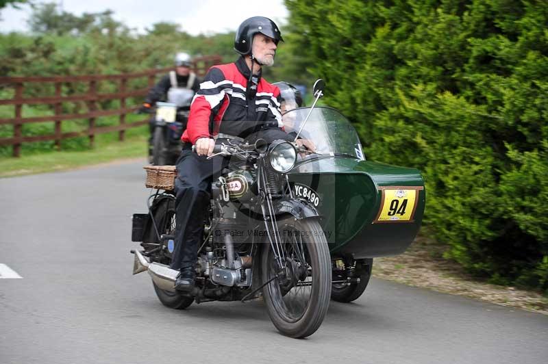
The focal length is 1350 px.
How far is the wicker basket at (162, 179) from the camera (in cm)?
1077.3
